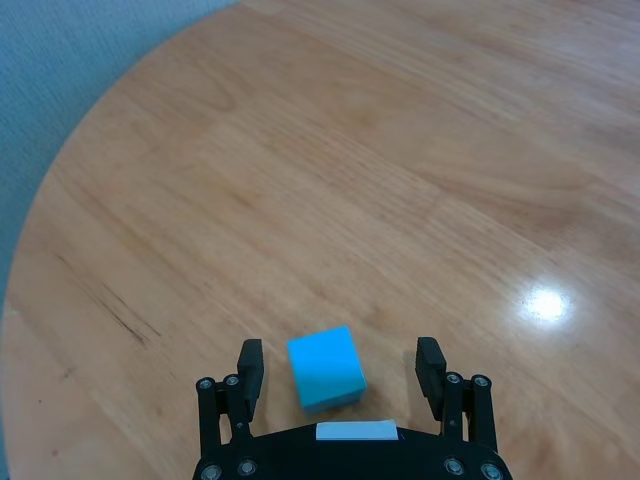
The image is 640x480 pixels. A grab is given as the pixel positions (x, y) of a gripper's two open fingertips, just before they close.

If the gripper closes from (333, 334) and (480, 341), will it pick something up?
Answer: No

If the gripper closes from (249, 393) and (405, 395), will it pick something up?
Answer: Yes

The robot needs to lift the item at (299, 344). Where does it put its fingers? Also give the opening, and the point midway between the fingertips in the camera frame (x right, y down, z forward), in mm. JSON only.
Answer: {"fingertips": [[274, 390], [374, 360]], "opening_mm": 53, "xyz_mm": [5, 66, 196]}

